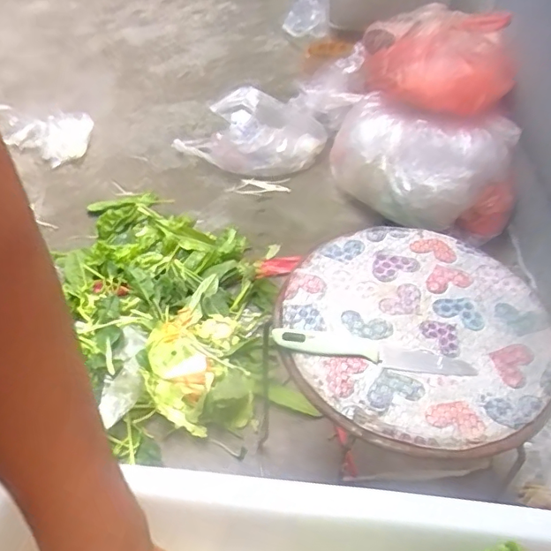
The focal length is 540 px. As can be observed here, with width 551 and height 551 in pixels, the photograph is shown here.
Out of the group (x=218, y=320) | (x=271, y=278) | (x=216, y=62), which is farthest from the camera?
(x=216, y=62)

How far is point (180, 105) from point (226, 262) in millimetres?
747

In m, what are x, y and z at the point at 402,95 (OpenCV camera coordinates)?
(0.313, -0.443, 1.323)

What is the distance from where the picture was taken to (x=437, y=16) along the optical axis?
1.453 metres

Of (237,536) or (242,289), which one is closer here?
(237,536)

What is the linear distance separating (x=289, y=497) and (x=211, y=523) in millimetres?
59

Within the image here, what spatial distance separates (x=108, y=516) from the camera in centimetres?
25.7

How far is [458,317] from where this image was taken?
2.065ft

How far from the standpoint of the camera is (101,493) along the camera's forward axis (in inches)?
10.08

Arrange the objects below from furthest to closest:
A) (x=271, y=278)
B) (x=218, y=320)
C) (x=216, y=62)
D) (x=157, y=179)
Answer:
1. (x=216, y=62)
2. (x=157, y=179)
3. (x=271, y=278)
4. (x=218, y=320)

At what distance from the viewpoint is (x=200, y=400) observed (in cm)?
86.6

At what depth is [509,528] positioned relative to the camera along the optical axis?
0.325 m

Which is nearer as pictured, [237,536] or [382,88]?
[237,536]

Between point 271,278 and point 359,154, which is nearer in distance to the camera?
point 271,278

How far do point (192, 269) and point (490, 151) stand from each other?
2.176 ft

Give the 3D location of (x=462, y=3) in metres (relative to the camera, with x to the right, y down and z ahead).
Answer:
(0.699, -1.020, 2.007)

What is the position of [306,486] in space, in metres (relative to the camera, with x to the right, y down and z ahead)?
(0.020, 0.137, 0.346)

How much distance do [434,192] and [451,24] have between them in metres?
0.573

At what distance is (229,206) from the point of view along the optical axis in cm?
135.1

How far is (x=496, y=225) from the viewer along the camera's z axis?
119.3 cm

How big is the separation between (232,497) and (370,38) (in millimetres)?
1367

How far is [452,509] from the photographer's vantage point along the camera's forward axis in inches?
13.13

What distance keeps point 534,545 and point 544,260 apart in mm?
979
